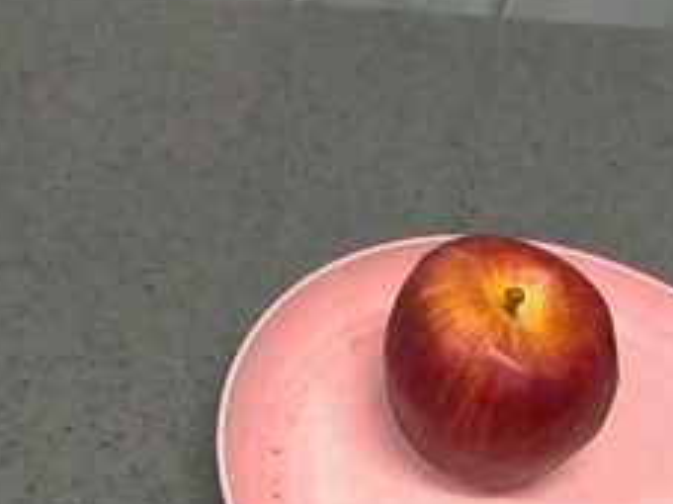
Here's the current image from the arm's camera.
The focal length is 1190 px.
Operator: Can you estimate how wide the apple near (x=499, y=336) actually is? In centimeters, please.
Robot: about 7.4 centimeters
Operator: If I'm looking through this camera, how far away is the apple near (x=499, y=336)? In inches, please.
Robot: about 15.2 inches
